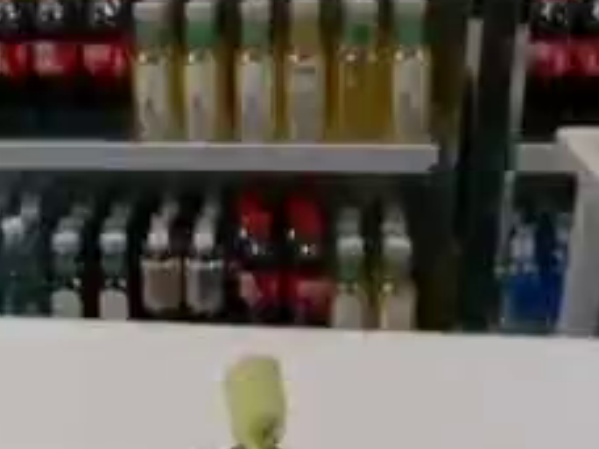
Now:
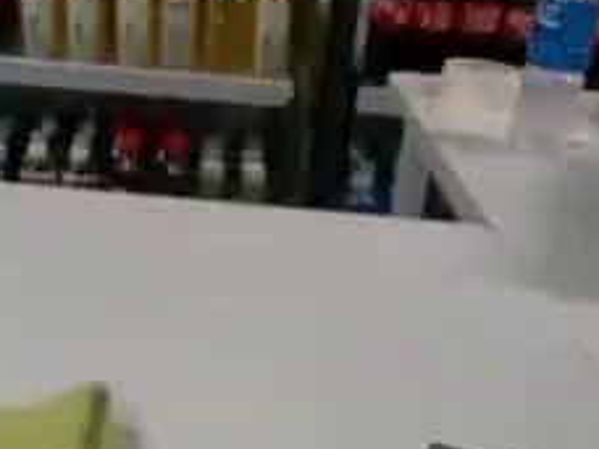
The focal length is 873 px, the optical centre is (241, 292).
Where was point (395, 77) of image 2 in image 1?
[565, 133]
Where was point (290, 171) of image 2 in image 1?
[437, 245]
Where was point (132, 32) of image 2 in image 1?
[255, 105]
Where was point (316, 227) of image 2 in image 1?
[518, 360]
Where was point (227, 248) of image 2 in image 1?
[406, 404]
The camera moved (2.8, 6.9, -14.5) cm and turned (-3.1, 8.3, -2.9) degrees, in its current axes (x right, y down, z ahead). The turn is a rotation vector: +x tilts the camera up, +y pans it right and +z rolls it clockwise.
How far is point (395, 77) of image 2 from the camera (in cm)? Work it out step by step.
In image 1: (565, 133)
Lens distortion: small
Corrected for the turn = (565, 133) rotated by (3.1, -8.3, 2.9) degrees = (439, 104)
Shift in x = 439 - 395 = 44 px
Pixels from centre = 439 - 241 = 198 px
Depth = (focal length × move right - pixels from centre × move ahead) / shift = (873 × 2.8 - 198 × (-14.5)) / 44 = (2444.4 - (-2871)) / 44 = 5315.4 / 44 = 120.8 cm
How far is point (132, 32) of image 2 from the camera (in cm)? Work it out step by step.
In image 1: (255, 105)
Lens distortion: small
Corrected for the turn = (255, 105) rotated by (3.1, -8.3, 2.9) degrees = (138, 51)
Shift in y = 51 - 32 = 19 px
Pixels from centre = 51 - 292 = -241 px
Depth = (focal length × move down - pixels from centre × move ahead) / shift = (873 × 6.9 - (-241) × (-14.5)) / 19 = (6023.7 - 3494.5) / 19 = 2529.2 / 19 = 133.1 cm
